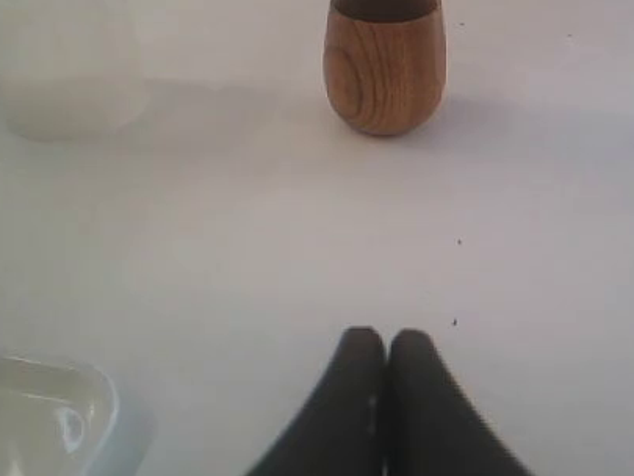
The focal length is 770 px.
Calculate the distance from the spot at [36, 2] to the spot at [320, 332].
10.7 inches.
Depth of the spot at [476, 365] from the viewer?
13.7 inches.
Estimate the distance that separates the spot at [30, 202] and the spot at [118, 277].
3.9 inches.
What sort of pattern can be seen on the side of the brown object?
It has a wood grain pattern with curved, darker lines.
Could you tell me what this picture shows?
A dark two-fingered gripper hovers over a pale surface with a brown wooden cup at the top, a pale rounded object at the upper left and part of a shallow whitish container at the lower left.
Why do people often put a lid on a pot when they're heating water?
A lid traps heat and steam, so the water boils faster.
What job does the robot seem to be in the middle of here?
Possibly reaching toward tabletop containers
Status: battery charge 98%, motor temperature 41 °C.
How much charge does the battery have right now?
98%
